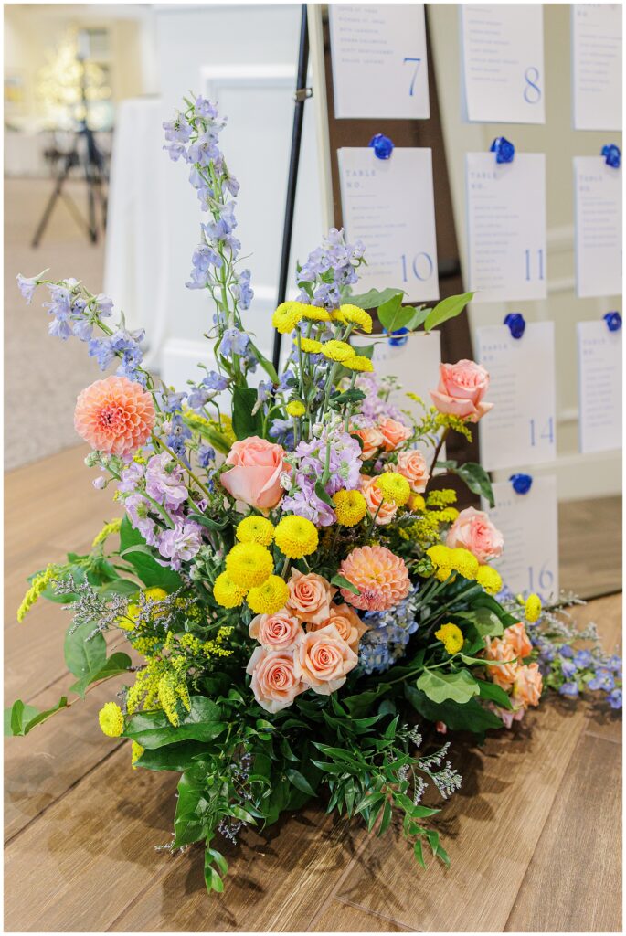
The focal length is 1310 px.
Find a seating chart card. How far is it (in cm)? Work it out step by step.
Position in the image: (392, 218)
Edge pixels: (367, 146), (413, 300)
Size in the image = sqrt((413 - 367)^2 + (300 - 146)^2) = 161 px
Actual size ≈ 19.7 cm
Distance from the camera = focal length * actual size / size in the image = 1310 * 19.7 / 161 = 160.3 cm
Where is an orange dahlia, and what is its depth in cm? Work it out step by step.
Position in the image: (114, 416)
Edge pixels: (76, 409), (153, 421)
Size in the image = sqrt((153 - 76)^2 + (421 - 409)^2) = 78 px
Actual size ≈ 7.5 cm
Distance from the camera = focal length * actual size / size in the image = 1310 * 7.5 / 78 = 126.0 cm
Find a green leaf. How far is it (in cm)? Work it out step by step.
Position in the image: (184, 732)
Edge pixels: (124, 734), (220, 717)
Size in the image = sqrt((220 - 124)^2 + (734 - 717)^2) = 97 px
Actual size ≈ 9.9 cm
Distance from the camera = focal length * actual size / size in the image = 1310 * 9.9 / 97 = 133.7 cm
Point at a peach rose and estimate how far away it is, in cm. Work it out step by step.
Position in the image: (256, 473)
Edge pixels: (253, 435), (258, 509)
Size in the image = sqrt((258 - 253)^2 + (509 - 435)^2) = 74 px
Actual size ≈ 7.4 cm
Distance from the camera = focal length * actual size / size in the image = 1310 * 7.4 / 74 = 131.0 cm
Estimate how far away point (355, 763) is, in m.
1.324
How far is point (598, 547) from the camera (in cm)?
186.4
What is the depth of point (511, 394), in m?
1.737
